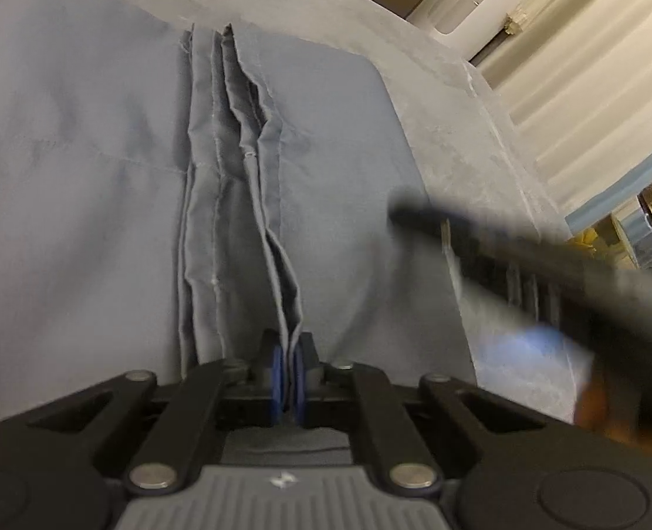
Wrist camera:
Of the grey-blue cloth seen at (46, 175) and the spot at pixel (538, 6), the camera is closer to the grey-blue cloth seen at (46, 175).
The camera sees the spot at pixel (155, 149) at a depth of 185 millimeters.
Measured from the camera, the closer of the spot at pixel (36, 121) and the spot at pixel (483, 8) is the spot at pixel (36, 121).
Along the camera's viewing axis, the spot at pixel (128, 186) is 168 millimeters out.
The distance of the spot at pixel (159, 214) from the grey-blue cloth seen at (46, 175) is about 51 millimeters.
